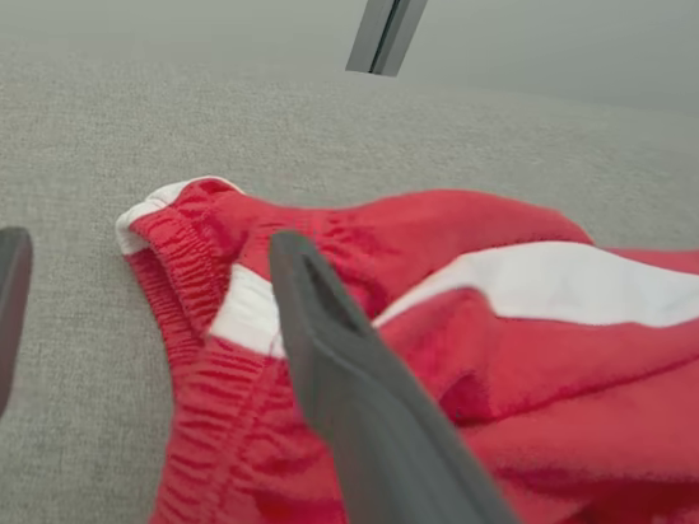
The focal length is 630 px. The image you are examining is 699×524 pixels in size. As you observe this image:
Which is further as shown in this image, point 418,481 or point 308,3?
point 308,3

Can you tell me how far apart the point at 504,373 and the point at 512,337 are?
1.4 cm

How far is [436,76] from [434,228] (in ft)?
2.109

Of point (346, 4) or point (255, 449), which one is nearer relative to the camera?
point (255, 449)

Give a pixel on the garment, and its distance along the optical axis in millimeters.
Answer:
[567,401], 186 millimeters

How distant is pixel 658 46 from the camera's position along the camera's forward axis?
0.821 meters

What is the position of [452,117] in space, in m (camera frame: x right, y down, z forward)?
(0.059, -0.087, 0.397)

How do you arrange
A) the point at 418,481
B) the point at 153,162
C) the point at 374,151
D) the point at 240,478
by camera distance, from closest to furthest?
the point at 418,481 < the point at 240,478 < the point at 153,162 < the point at 374,151

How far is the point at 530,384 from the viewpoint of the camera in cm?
17.8

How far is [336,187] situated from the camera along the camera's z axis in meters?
0.295

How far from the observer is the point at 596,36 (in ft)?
2.606

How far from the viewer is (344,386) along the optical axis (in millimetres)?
81

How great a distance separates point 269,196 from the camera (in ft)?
0.892

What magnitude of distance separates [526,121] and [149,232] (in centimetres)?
29.7

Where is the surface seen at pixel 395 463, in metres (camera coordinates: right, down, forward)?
(0.004, 0.022, 0.073)

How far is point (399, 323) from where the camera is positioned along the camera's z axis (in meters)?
0.154

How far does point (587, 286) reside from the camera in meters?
0.214

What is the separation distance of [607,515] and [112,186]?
19.7cm
